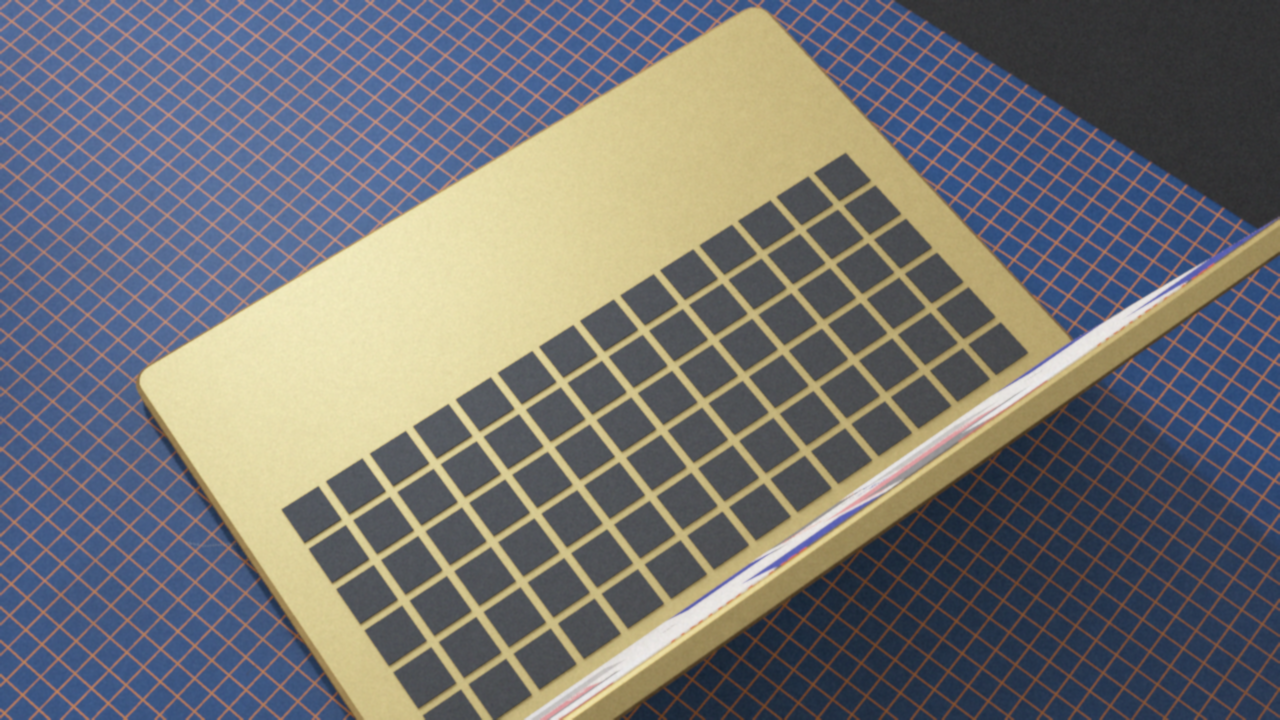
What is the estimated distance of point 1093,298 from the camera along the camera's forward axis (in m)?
0.75

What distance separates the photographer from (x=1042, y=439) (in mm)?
725

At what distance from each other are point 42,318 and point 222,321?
74mm

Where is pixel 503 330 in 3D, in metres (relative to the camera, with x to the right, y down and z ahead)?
(-0.052, -0.011, 0.733)

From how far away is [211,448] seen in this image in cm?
71.1

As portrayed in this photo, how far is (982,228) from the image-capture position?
76.7 centimetres

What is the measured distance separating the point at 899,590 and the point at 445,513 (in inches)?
6.60

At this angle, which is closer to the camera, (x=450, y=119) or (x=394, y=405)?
(x=394, y=405)

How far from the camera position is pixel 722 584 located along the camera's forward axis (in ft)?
2.15

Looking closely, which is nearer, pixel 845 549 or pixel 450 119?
pixel 845 549

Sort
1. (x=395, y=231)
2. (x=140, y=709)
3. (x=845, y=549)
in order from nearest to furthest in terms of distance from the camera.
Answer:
(x=845, y=549), (x=140, y=709), (x=395, y=231)

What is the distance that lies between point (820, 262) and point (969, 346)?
0.07 metres

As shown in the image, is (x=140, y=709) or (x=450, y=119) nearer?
(x=140, y=709)

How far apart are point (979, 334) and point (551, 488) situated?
0.17 meters

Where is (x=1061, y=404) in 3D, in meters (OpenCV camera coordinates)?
(0.116, 0.012, 0.526)

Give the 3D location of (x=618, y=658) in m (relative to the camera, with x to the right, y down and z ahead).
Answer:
(-0.007, 0.098, 0.628)

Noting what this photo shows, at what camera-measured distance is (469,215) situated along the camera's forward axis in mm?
756

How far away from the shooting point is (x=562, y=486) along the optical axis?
703mm

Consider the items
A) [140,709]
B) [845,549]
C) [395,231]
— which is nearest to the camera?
[845,549]

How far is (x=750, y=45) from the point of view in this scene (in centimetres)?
79.3

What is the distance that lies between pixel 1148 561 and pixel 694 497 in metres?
0.17

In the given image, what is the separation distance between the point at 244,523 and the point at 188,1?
9.84 inches

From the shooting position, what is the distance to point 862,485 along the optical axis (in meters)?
0.70
